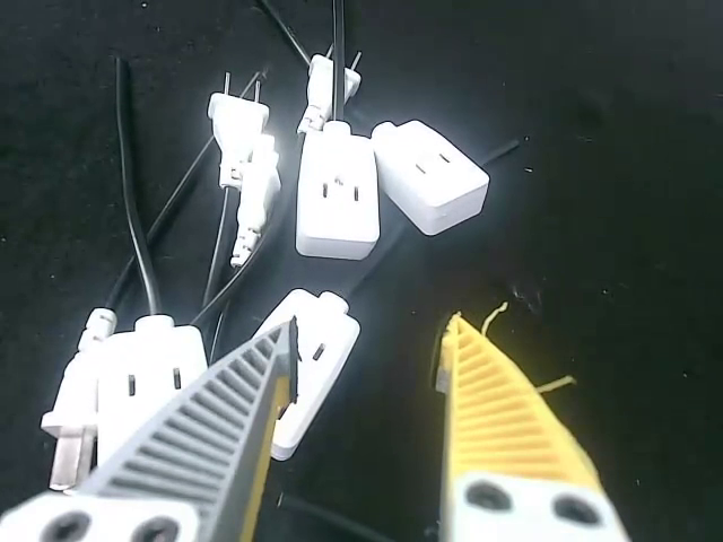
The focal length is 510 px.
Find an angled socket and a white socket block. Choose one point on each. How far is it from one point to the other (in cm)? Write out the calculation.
Angled socket: pixel (432, 174), depth ≈ 20.7 cm
White socket block: pixel (322, 356), depth ≈ 16.5 cm
Gap across the image ≈ 7.8 cm
Depth gap = 20.7 - 16.5 = 4.2 cm
Total distance = sqrt(gap across the image^2 + depth gap^2) = sqrt(7.8^2 + 4.2^2) = 8.9 cm
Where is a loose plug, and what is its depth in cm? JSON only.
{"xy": [243, 119], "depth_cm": 21.3}
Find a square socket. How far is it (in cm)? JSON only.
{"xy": [336, 198], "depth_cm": 19.7}
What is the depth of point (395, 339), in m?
0.20
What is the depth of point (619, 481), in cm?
18.1
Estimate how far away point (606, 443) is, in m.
0.19
